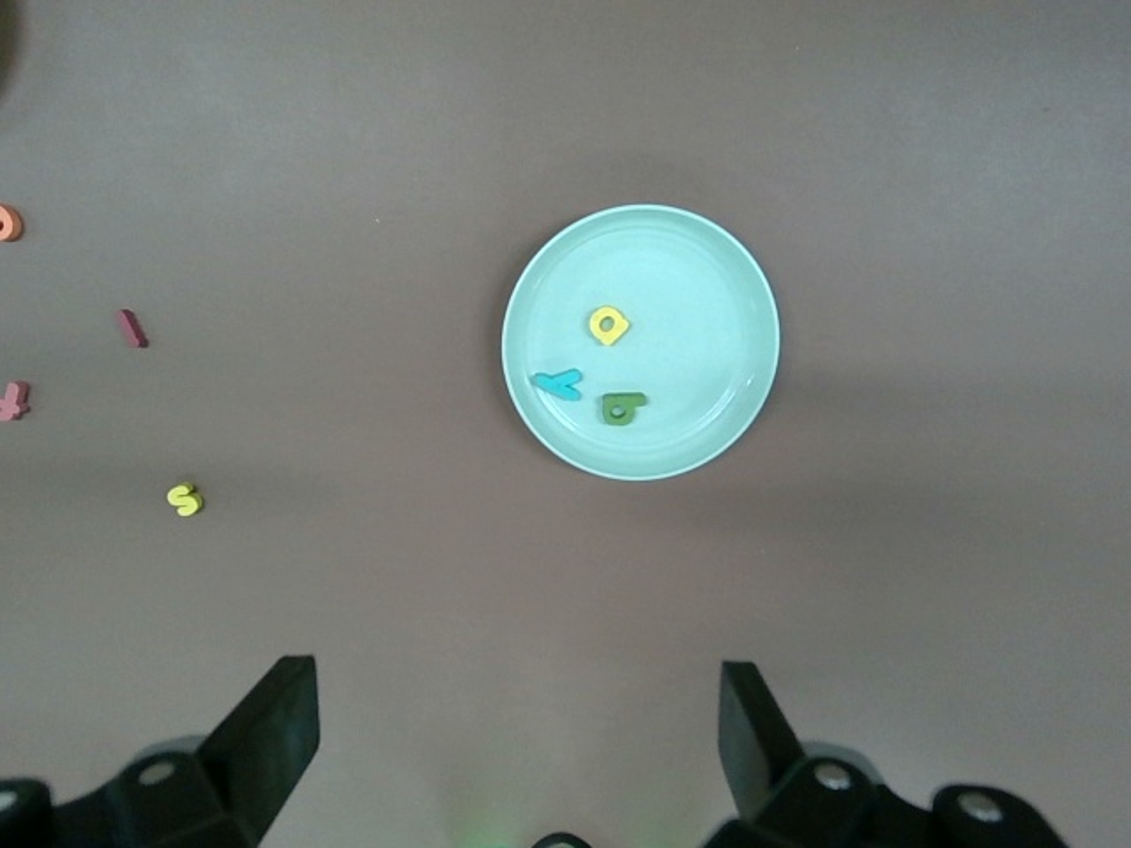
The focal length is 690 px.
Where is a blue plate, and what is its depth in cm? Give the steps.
Location: (642, 334)
Endpoints: (502, 342), (778, 342)
Size in the image = 778 - 502 = 276 px
Actual size: about 19.6 cm
Distance = focal length * actual size / size in the image = 690 * 19.6 / 276 = 49.0 cm
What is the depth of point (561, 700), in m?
0.600
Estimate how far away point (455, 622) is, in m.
0.578
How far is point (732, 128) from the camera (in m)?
0.470
